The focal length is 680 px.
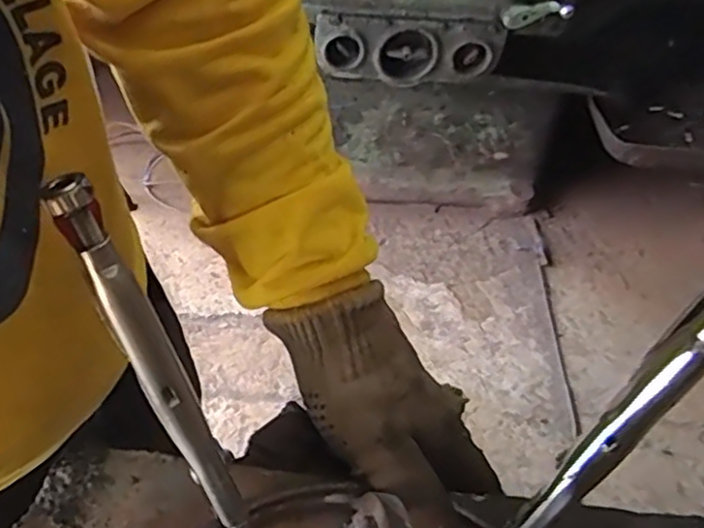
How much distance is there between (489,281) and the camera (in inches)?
60.85

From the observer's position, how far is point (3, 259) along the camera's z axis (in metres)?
0.24

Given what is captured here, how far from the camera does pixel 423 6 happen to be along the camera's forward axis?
49.33 inches

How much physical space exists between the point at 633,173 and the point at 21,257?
156.0 cm

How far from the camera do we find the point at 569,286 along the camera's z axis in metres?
1.57

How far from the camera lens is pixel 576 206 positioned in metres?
1.68

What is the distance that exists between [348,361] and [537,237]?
54.23 inches

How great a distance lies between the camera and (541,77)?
1.43 meters

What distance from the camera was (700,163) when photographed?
1.54 m

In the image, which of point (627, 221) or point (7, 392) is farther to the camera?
point (627, 221)

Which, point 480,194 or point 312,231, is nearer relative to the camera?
point 312,231

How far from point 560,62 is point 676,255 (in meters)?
0.58

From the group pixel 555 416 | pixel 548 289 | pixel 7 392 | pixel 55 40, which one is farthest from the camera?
pixel 548 289

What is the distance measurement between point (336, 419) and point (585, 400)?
1191 mm

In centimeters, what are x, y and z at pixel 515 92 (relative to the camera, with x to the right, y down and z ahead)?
(34.5, -36.3, 151.9)

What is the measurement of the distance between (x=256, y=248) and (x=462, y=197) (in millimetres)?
1369

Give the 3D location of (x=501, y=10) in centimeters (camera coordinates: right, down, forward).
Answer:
(25.6, -43.9, 124.3)

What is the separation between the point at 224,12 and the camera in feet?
0.97

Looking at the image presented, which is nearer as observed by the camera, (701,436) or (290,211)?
(290,211)

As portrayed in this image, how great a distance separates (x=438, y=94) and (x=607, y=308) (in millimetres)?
599

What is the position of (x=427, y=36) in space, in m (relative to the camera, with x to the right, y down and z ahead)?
(0.133, -0.410, 1.279)

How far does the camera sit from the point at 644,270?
166.0 centimetres

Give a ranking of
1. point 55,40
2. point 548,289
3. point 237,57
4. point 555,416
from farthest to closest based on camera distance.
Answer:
point 548,289, point 555,416, point 237,57, point 55,40
